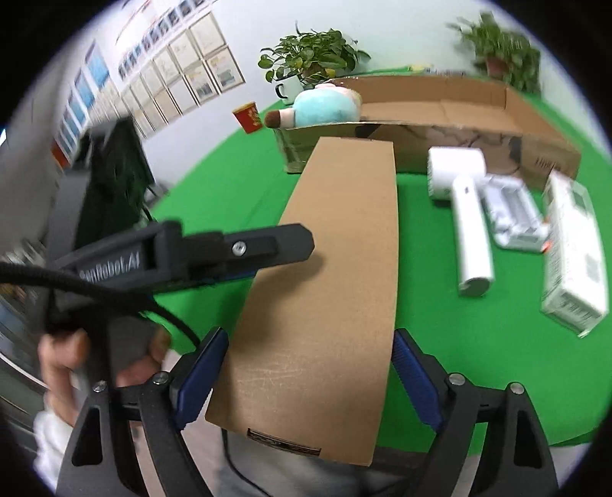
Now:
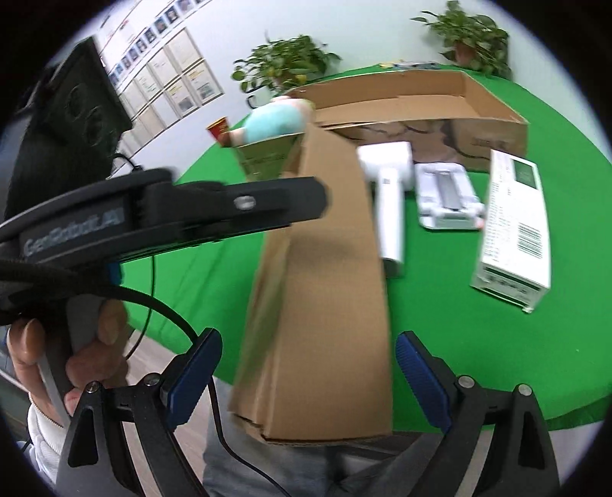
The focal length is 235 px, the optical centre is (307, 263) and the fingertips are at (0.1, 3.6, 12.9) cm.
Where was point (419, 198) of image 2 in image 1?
[492, 213]
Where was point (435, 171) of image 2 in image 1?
[502, 185]
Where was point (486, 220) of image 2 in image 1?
[558, 245]
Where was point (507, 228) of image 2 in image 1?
[575, 254]
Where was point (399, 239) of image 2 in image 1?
[490, 256]
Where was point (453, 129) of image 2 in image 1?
[521, 146]
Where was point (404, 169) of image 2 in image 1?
[477, 179]
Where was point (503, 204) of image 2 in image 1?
[570, 230]
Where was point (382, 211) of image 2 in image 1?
[462, 223]
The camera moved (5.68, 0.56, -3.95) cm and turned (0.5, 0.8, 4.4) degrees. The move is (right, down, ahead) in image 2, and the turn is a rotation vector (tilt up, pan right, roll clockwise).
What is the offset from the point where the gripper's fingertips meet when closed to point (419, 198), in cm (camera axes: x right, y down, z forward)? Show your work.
In image 1: (492, 213)
Lens distortion: too large to triangulate
Depth ~ 21.2 cm
Right of the camera ~ 11.3 cm
Down from the camera ~ -6.6 cm
From the fingertips = (right, down, depth) - fingertips = (11.3, -6.6, 21.2) - (0.1, 3.6, 12.9) = (11.2, -10.2, 8.3) cm
Between the fingers? no
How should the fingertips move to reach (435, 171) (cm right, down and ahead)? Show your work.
In image 1: (502, 185)
Lens distortion: too large to triangulate
Depth ~ 22.2 cm
Right of the camera ~ 14.4 cm
Down from the camera ~ -10.4 cm
From the fingertips = (right, down, depth) - fingertips = (14.4, -10.4, 22.2) - (0.1, 3.6, 12.9) = (14.3, -14.0, 9.3) cm
Between the fingers? no
